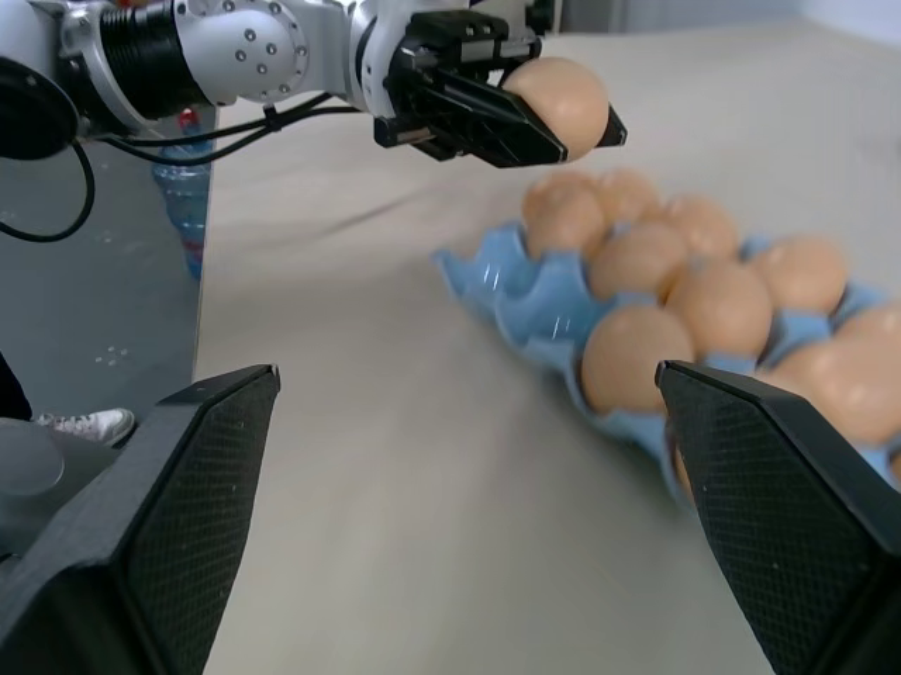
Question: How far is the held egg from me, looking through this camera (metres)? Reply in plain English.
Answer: Maybe 0.223 m.

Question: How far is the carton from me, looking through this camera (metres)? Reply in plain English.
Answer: Maybe 0.284 m.

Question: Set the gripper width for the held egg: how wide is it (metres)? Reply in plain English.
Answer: I'd estimate 0.044 m.

